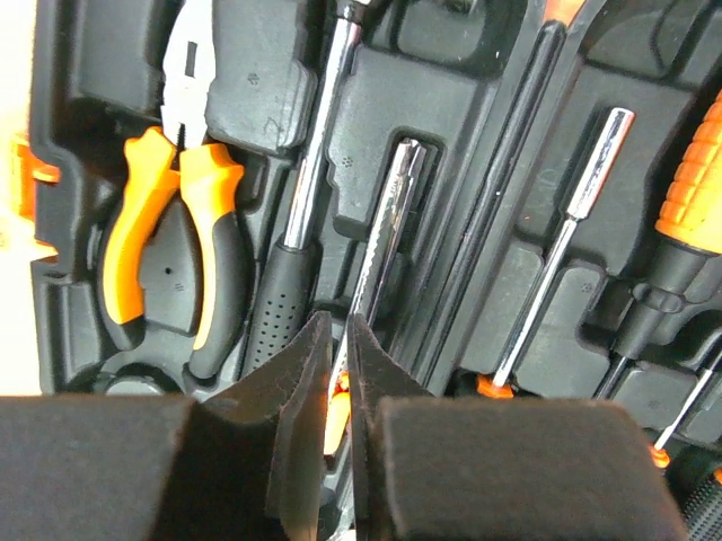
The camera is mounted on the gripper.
- What's the camera's distance to the surface at <376, 95>? Answer in cm.
- Around 13.3 centimetres
- From this vantage point, how far off is the surface at <614, 346>? Answer in cm.
- Around 15.0 centimetres
- The surface at <351, 116>: less than 30 centimetres from camera? True or false?
- True
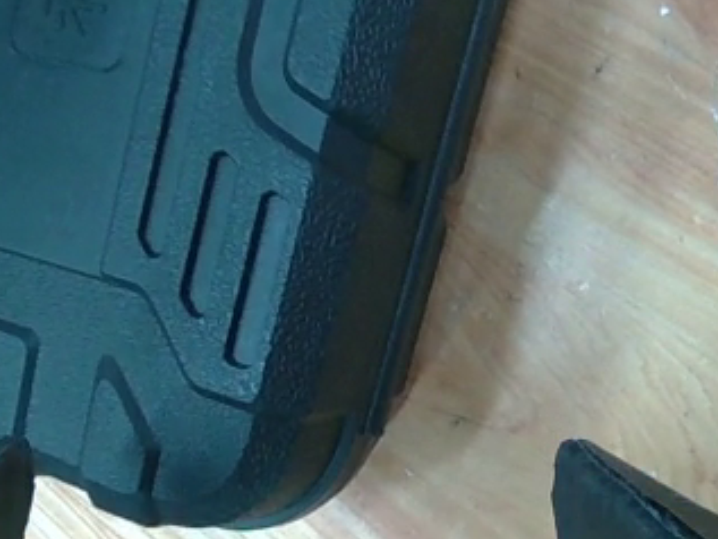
- What's the camera's distance to the surface at <331, 254>? Answer in cm.
- Around 15.9 centimetres
- From this vantage point, how far off is the surface at <628, 191>? Answer in cm.
- Around 20.0 centimetres
- The surface at <420, 93>: less than 10 centimetres from camera? True or false?
- False
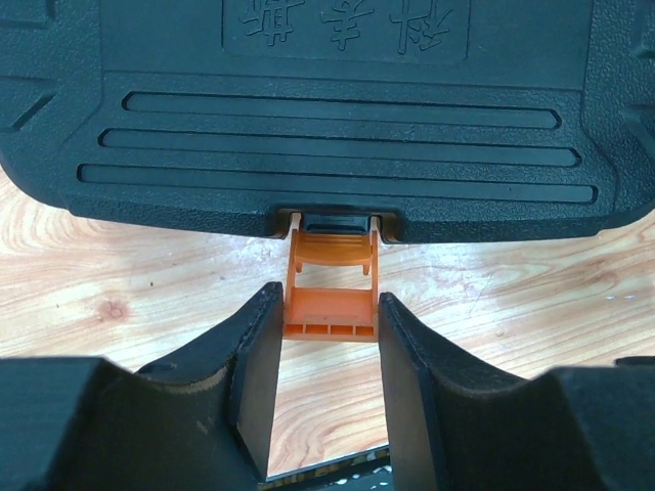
- What's the camera's distance to the surface at <153, 81>? Answer in cm.
- Around 12.8 centimetres
- From this vantage point, how far off is the surface at <303, 168>? Answer in cm.
- Around 13.0 centimetres
- The surface at <544, 68>: less than 5 centimetres from camera? True or false?
- False
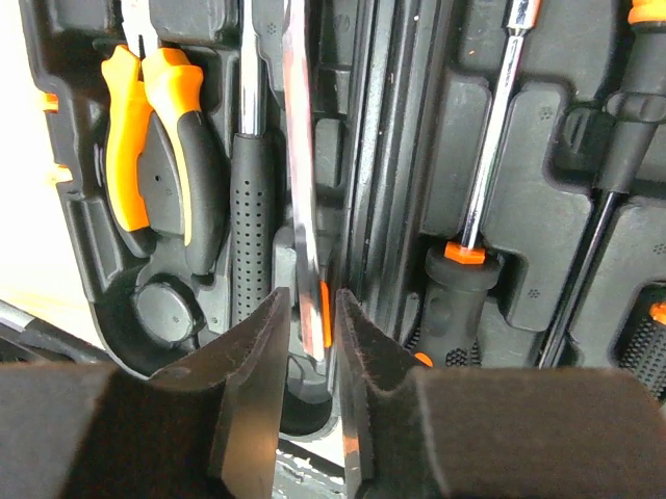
- What's the camera's distance to the surface at <197, 297>? Answer in cm.
- Around 19.7 centimetres
- From this vantage point, how far off is the surface at <407, 346>? Answer in cm.
- Around 15.8 centimetres
- The surface at <411, 52>: less than 6 centimetres from camera? True or false?
- False
